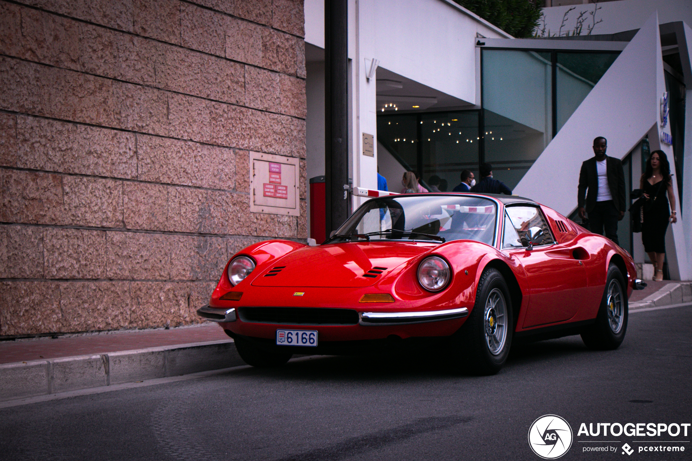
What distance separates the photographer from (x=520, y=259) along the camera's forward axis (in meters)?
5.29

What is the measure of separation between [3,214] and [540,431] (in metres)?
4.86

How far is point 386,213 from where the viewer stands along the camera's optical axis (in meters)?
5.80

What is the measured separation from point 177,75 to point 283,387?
4.40m

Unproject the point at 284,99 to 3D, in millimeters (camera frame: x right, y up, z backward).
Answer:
(-774, 1636, -9078)

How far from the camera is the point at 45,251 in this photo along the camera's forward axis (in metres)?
6.45

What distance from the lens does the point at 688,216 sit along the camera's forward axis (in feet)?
55.7

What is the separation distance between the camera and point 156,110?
296 inches

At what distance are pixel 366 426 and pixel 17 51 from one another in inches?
191

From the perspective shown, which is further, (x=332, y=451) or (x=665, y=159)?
(x=665, y=159)

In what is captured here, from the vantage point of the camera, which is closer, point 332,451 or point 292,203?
point 332,451

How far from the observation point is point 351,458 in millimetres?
2910

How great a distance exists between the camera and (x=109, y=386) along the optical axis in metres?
4.91

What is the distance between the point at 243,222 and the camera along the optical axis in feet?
27.7

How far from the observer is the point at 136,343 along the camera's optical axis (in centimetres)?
587

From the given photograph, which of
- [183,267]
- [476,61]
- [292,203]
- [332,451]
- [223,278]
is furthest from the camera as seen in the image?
[476,61]

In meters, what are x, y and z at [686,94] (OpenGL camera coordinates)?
(8.68, 3.46, -18.55)

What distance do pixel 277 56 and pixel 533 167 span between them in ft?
28.2

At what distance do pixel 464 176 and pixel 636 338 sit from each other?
539cm

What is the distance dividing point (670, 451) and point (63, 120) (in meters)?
5.72

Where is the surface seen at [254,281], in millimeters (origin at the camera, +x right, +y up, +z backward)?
(-640, -361, -5094)

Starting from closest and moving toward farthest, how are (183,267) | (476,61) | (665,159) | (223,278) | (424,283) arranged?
(424,283) → (223,278) → (183,267) → (665,159) → (476,61)

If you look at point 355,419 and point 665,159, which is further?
point 665,159
